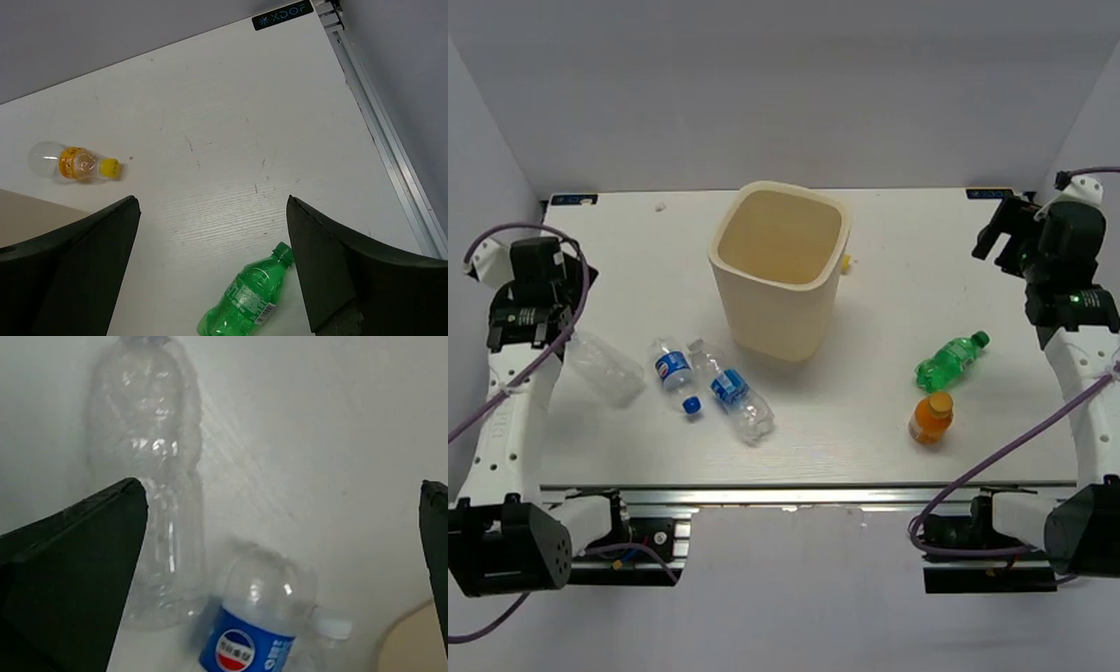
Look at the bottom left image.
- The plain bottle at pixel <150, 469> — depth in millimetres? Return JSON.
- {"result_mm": 344}
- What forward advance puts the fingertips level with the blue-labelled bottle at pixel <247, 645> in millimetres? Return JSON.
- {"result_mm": 15}
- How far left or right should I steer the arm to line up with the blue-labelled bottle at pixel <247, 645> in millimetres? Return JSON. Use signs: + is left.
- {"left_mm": 27}
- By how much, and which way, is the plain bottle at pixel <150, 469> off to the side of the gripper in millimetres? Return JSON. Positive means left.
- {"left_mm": 98}
